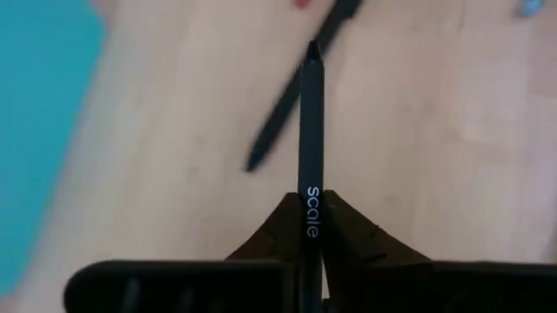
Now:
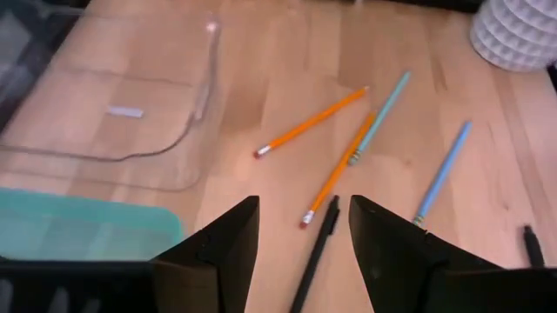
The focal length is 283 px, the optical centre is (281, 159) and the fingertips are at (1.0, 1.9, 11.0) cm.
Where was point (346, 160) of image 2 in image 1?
out of view
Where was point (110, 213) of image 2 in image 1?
out of view
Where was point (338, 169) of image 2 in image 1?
out of view
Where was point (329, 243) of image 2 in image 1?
[347, 29]
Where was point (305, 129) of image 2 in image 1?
out of view
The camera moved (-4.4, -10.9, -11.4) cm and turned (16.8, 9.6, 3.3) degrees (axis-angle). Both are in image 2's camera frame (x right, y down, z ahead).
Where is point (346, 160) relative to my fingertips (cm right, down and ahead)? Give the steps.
In image 1: out of view, so can't triangulate
Estimated depth: about 33.2 cm
Right of the camera = (x - centre x) * depth / focal length = (346 - 281) * 33.2 / 283 = 7.6 cm
Down from the camera = (y - centre y) * depth / focal length = (160 - 159) * 33.2 / 283 = 0.1 cm
From the fingertips = (right, down, depth) - fingertips = (7.6, 0.1, 33.2) - (1.0, 1.9, 11.0) = (6.6, -1.8, 22.2) cm
Is that point where the fingertips would close? no
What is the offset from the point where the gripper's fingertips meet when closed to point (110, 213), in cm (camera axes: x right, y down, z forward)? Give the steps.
In image 1: out of view, so can't triangulate
Estimated depth: about 26.8 cm
Right of the camera = (x - centre x) * depth / focal length = (110 - 281) * 26.8 / 283 = -16.2 cm
Down from the camera = (y - centre y) * depth / focal length = (213 - 159) * 26.8 / 283 = 5.1 cm
From the fingertips = (right, down, depth) - fingertips = (-16.2, 5.1, 26.8) - (1.0, 1.9, 11.0) = (-17.2, 3.2, 15.8) cm
Is that point where the fingertips would close? no
